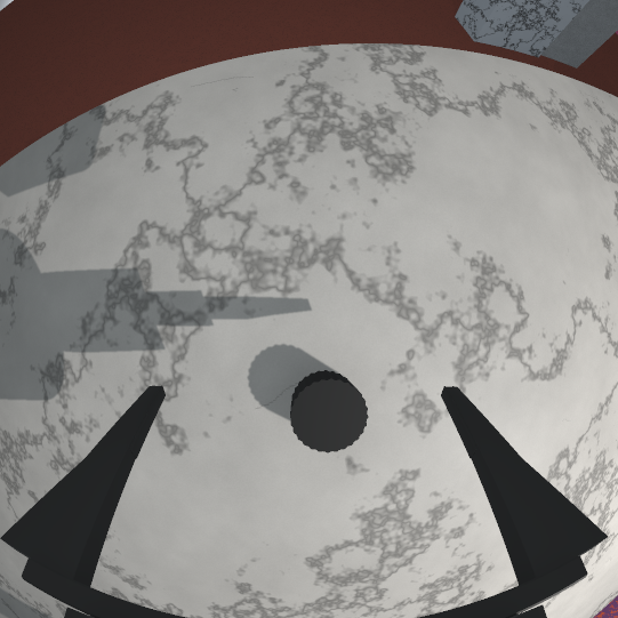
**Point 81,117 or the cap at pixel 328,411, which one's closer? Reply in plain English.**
In the depth comparison of the cap at pixel 328,411 and point 81,117, the closer one is the cap at pixel 328,411.

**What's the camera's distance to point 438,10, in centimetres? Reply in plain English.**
The distance from the camera to point 438,10 is 99.9 cm.

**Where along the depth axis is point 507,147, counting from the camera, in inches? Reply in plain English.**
From the viewpoint of this photo, point 507,147 is 6.3 in away.

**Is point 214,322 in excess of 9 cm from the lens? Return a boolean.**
true

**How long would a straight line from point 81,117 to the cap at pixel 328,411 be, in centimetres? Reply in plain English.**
Straight-line distance, point 81,117 to the cap at pixel 328,411: 25.4 cm.

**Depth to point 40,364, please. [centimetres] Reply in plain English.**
In this image, the depth of point 40,364 is roughly 14.1 cm.

